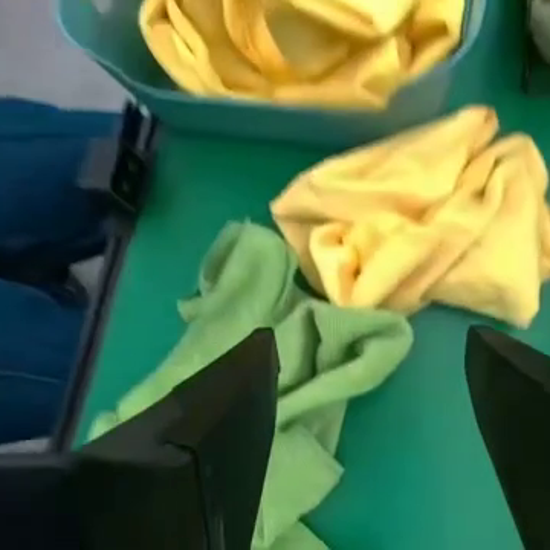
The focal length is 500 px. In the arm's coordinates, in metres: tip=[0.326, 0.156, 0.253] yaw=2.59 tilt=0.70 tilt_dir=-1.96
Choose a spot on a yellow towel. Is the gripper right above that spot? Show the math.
Yellow towel: pixel (417, 223)
Where the gripper would land: (383, 417)
Gap right in the image ≈ 0.027 m
Gap up in the image ≈ 0.114 m
Image right, in the arm's axes = (cos(yaw), sin(yaw)) = (cos(2.59), sin(2.59)) = (-0.852, 0.524)
Image up, in the arm's axes = (-sin(yaw), cos(yaw)) = (-0.524, -0.852)
Move = gap right × image right + gap up × image up = 0.027 × (-0.852, 0.524) + 0.114 × (-0.524, -0.852) = (-0.083, -0.083) m
New position = tip + move = (0.326, 0.156) + (-0.083, -0.083) = (0.243, 0.073) m
Length of the move = √((-0.083)² + (-0.083)²) = 0.117 m
Lined up (within 0.02 m)? 0.117 ≥ 0.02, so no
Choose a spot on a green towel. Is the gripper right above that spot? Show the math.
Green towel: pixel (342, 346)
Where the gripper would land: (383, 417)
Gap right in the image ≈ -0.022 m
Gap up in the image ≈ 0.037 m
Image right, in the arm's axes = (cos(yaw), sin(yaw)) = (cos(2.59), sin(2.59)) = (-0.852, 0.524)
Image up, in the arm's axes = (-sin(yaw), cos(yaw)) = (-0.524, -0.852)
Move = gap right × image right + gap up × image up = -0.022 × (-0.852, 0.524) + 0.037 × (-0.524, -0.852) = (-0.001, -0.043) m
New position = tip + move = (0.326, 0.156) + (-0.001, -0.043) = (0.325, 0.113) m
Length of the move = √((-0.001)² + (-0.043)²) = 0.043 m
Lined up (within 0.02 m)? 0.043 ≥ 0.02, so no
